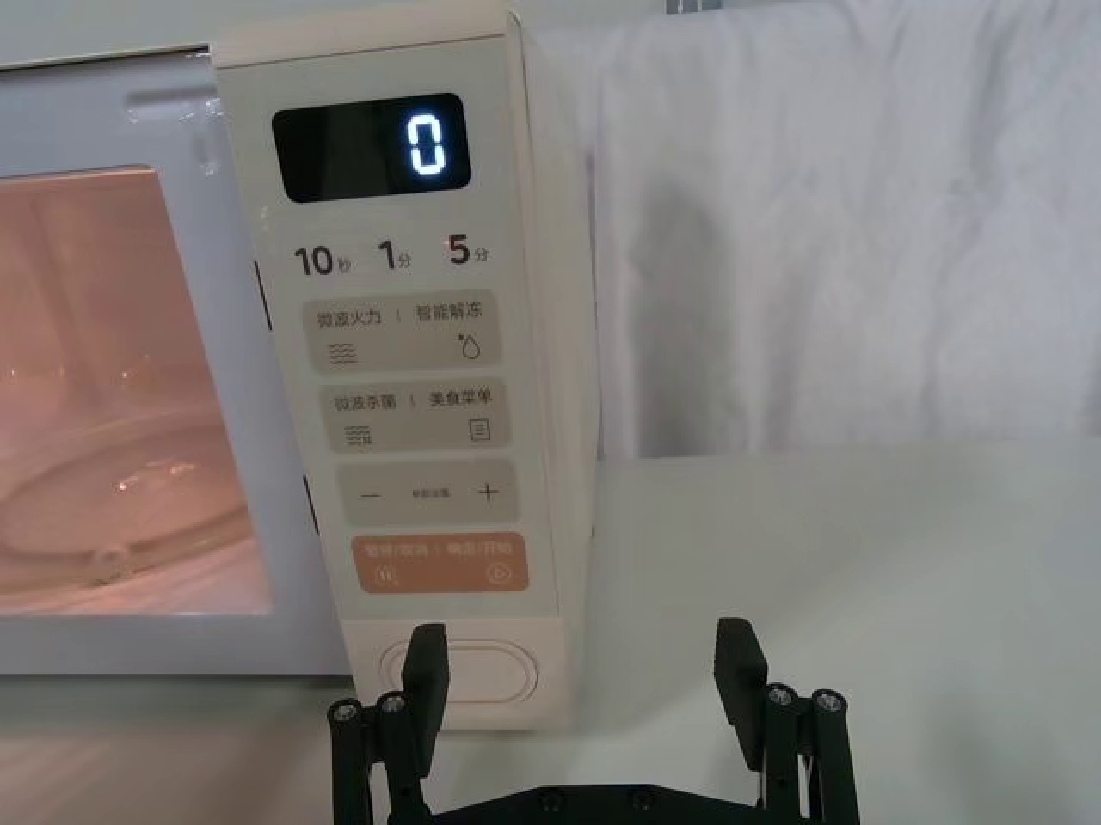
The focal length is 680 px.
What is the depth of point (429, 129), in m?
0.178
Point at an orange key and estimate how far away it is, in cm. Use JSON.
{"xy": [439, 562], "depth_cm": 22.7}
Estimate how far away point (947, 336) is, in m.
0.528
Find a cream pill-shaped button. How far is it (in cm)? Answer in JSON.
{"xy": [472, 666], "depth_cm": 24.3}
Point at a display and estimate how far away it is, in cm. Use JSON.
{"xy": [372, 145], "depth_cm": 18.1}
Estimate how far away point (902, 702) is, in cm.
27.0
